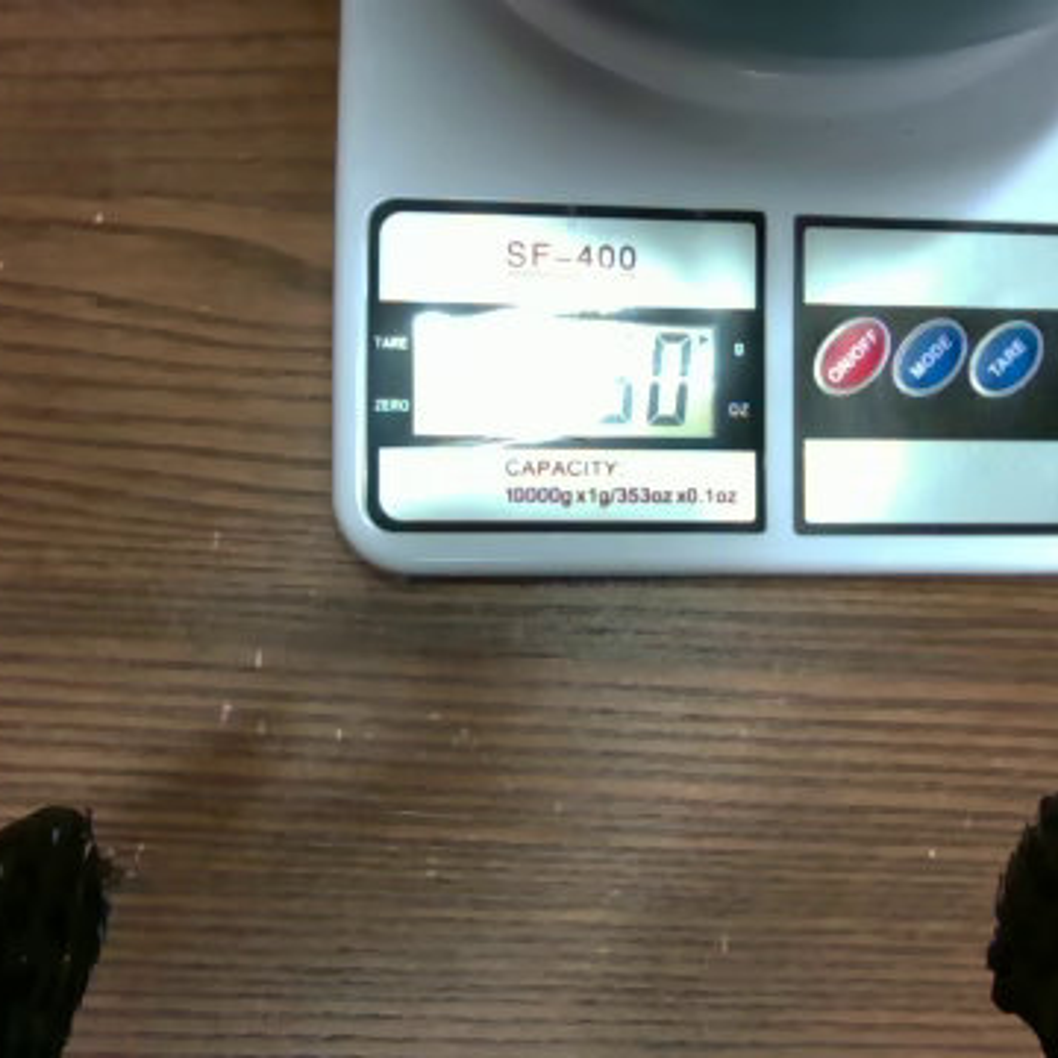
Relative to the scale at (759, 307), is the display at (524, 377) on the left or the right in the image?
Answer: Left
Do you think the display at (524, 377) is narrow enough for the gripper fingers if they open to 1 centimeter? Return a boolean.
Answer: False
